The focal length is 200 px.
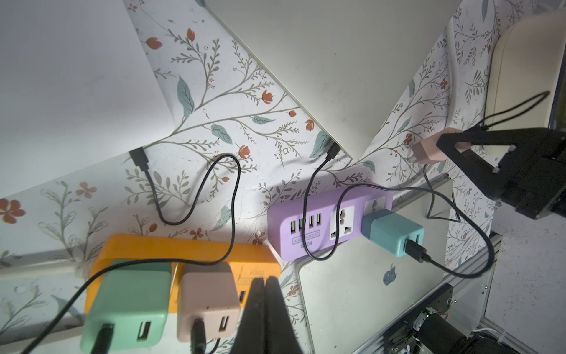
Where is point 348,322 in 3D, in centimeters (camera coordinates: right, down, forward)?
(11.7, 20.6, 29.5)

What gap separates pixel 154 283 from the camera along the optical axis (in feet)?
0.431

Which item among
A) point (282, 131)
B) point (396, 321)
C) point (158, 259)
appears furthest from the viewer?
point (396, 321)

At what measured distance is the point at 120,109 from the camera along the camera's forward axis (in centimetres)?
13.1

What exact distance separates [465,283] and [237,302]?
606 millimetres

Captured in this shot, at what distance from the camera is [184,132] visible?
162mm

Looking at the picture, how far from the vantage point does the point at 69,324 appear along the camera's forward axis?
16.6 centimetres

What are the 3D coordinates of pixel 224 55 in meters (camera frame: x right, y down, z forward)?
(-0.036, -0.090, 0.158)

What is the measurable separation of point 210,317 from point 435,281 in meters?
0.448

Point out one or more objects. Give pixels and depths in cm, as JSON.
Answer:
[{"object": "teal charger", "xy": [392, 233], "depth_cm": 20.3}, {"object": "orange power strip", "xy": [183, 248], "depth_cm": 17.2}, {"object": "purple strip", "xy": [325, 220], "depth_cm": 20.8}]

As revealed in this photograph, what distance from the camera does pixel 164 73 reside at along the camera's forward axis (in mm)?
147

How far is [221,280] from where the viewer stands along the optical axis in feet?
0.511

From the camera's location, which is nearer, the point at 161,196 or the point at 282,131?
the point at 161,196

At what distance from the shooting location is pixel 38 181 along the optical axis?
0.125 m

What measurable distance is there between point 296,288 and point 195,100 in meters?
0.232

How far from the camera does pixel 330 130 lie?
0.650 ft

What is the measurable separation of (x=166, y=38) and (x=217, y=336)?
0.659 feet

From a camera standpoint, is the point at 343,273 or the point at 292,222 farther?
the point at 343,273
